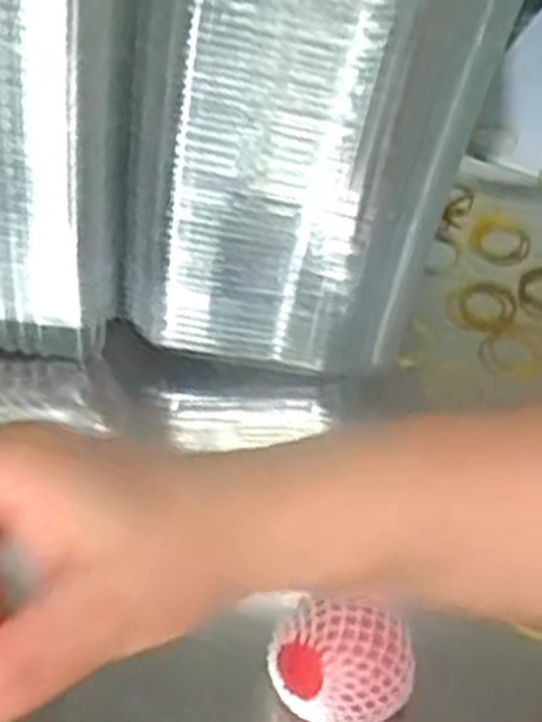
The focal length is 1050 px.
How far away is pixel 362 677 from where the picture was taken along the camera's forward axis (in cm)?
50.0

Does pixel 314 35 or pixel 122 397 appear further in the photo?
pixel 122 397

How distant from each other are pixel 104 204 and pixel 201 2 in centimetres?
14.7

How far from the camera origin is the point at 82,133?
23.23 inches

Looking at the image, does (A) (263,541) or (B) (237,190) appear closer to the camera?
(A) (263,541)

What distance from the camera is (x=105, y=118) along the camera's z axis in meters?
0.576

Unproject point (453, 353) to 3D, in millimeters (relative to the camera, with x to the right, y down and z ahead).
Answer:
(124, -5, 714)

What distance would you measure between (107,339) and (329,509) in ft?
1.441

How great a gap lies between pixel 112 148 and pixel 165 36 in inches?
3.20

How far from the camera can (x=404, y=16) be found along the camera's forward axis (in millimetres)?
503

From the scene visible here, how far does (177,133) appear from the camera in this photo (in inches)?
22.41

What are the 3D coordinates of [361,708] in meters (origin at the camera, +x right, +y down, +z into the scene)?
(0.044, 0.170, 0.504)

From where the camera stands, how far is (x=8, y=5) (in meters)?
0.528

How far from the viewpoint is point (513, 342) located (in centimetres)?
72.5

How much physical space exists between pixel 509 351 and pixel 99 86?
32.8 centimetres

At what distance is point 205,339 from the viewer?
66.8cm

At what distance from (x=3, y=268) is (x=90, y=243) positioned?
60 mm

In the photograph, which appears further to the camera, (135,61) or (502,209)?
(502,209)

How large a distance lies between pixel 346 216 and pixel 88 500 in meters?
0.329

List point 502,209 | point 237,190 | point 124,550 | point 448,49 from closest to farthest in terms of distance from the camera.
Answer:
1. point 124,550
2. point 448,49
3. point 237,190
4. point 502,209

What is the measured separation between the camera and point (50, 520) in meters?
0.296

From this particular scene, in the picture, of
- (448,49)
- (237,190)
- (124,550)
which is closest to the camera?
(124,550)

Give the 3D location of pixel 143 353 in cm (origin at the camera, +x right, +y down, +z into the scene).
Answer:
(-8.8, -0.5, 73.1)
